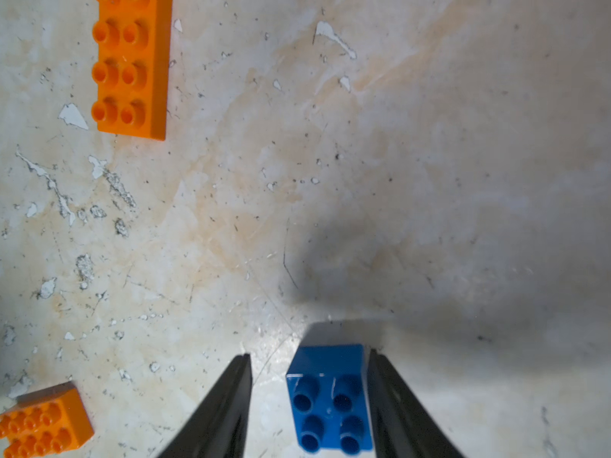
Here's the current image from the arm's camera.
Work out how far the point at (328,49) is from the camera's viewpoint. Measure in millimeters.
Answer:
102
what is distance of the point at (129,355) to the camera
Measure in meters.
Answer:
0.150
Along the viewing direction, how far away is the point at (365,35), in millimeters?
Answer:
99
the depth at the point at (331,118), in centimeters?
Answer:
10.6
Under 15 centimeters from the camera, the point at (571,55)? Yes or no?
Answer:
Yes
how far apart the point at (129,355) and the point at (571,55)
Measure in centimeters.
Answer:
23.8
